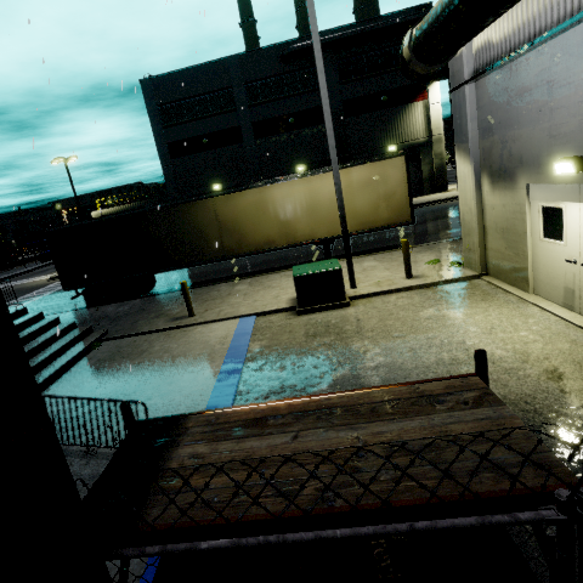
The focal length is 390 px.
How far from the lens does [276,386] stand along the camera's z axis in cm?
735

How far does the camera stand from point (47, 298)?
23353 millimetres

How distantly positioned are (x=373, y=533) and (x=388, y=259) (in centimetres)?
1401

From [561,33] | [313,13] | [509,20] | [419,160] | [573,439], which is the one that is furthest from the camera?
[419,160]

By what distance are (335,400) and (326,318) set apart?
7.77 metres

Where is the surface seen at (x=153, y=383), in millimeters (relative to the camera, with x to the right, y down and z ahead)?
(-3049, 2020, 8289)

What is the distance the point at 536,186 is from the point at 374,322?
4.36 metres

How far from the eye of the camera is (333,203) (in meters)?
15.7

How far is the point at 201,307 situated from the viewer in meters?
13.3

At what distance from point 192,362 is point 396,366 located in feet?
15.0

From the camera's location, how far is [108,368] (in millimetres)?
9564

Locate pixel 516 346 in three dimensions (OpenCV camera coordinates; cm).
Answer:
(397, 99, 735)

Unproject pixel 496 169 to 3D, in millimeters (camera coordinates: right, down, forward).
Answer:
(4878, -2941, 9896)

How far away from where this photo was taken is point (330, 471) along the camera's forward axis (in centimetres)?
204

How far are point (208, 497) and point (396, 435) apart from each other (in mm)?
1081

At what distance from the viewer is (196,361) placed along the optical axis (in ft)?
29.7

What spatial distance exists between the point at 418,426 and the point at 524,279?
8.71 metres

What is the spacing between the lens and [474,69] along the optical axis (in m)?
10.0

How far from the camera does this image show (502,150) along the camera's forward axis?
9473 millimetres

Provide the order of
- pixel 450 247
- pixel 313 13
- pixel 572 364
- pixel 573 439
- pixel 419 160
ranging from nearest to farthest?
1. pixel 573 439
2. pixel 572 364
3. pixel 313 13
4. pixel 450 247
5. pixel 419 160

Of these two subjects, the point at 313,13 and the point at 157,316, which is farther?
the point at 157,316

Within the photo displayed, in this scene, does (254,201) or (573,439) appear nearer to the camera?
(573,439)
